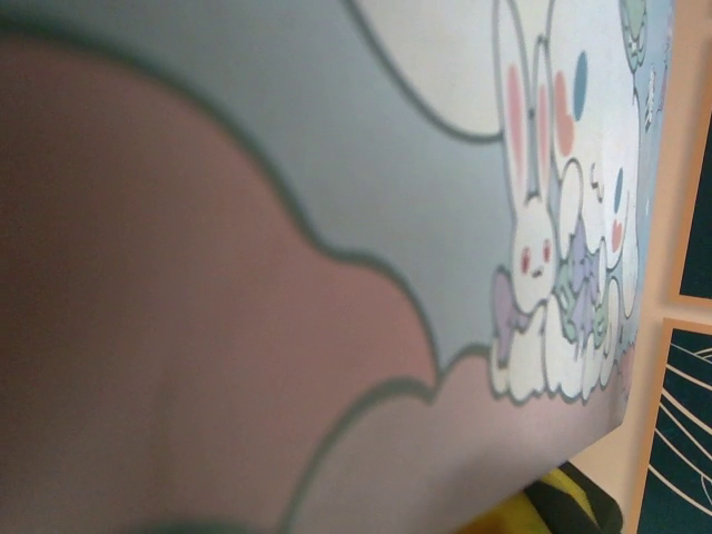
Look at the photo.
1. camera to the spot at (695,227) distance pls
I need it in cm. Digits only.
52.5
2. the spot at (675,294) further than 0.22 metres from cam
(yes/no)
Yes
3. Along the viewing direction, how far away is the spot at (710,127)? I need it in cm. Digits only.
52.0
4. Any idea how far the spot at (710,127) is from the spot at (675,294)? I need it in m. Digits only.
0.203
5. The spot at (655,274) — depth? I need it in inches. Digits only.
21.4
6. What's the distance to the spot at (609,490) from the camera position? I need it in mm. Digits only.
563
